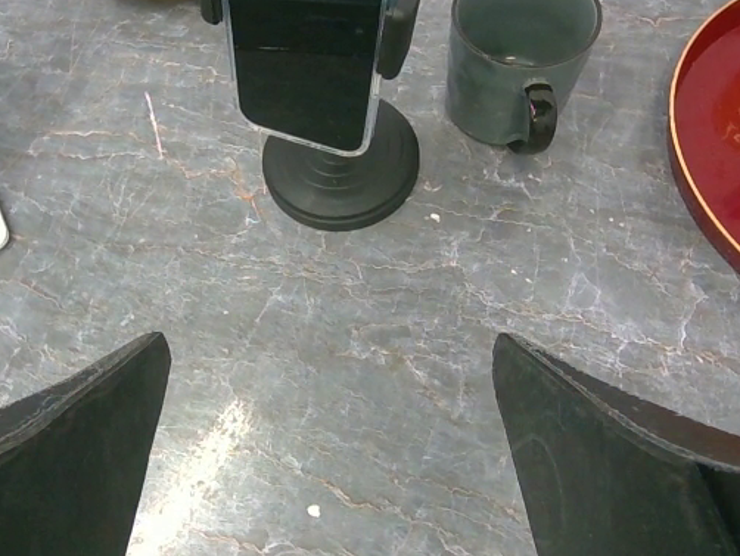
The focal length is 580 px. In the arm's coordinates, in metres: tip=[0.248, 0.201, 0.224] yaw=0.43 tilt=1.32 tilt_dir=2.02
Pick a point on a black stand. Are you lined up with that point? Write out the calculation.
Black stand: at (341, 182)
Spot straight below the gripper: (366, 459)
Gap right in the picture ≈ -0.010 m
Gap up in the picture ≈ 0.176 m
Picture right, in the arm's axes = (cos(yaw), sin(yaw)) = (cos(0.43), sin(0.43)) = (0.909, 0.417)
Picture up, in the arm's axes = (-sin(yaw), cos(yaw)) = (-0.417, 0.909)
Move = gap right * picture right + gap up * picture up = -0.010 * (0.909, 0.417) + 0.176 * (-0.417, 0.909) = (-0.082, 0.156) m
Goal = tip + move = (0.248, 0.201) + (-0.082, 0.156) = (0.166, 0.357) m
Length of the move = sqrt((-0.082)^2 + 0.156^2) = 0.176 m
Lined up (within 0.02 m)? 0.176 >= 0.02, so no
